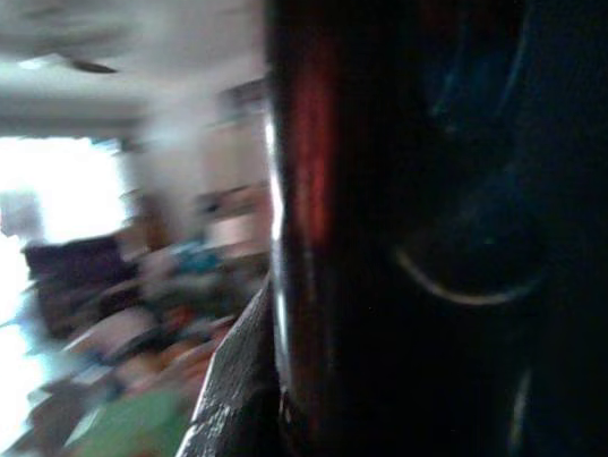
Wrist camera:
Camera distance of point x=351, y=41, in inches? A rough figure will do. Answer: roughly 3 inches
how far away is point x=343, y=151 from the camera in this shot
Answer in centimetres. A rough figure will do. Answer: roughly 7 centimetres
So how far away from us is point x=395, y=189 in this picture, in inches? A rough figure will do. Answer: roughly 3 inches
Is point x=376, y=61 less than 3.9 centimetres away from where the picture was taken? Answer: no
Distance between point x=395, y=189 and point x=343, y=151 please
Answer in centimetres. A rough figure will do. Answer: roughly 1 centimetre
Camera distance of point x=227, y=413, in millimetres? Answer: roughly 61 millimetres
